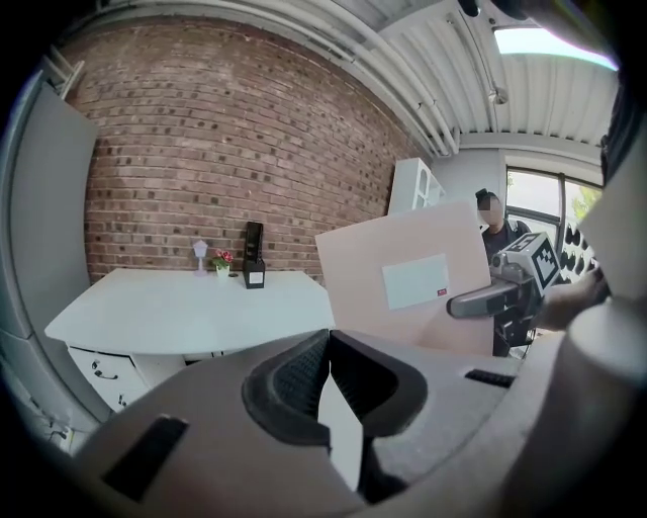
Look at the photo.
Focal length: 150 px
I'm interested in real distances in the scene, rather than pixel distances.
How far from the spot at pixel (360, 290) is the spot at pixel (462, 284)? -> 14.0 cm.
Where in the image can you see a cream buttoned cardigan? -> No cream buttoned cardigan in view.
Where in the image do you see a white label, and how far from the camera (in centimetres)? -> (414, 281), 17.8 cm
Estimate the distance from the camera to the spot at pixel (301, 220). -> 103.1 cm.
